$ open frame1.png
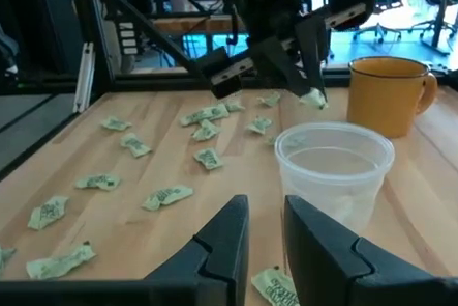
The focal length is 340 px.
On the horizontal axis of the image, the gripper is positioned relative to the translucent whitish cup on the left.
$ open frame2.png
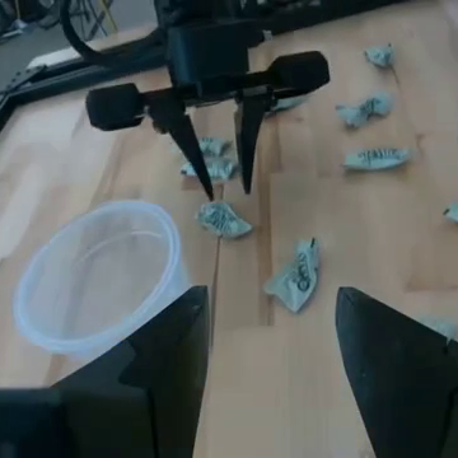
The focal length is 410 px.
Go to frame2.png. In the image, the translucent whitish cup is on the left.
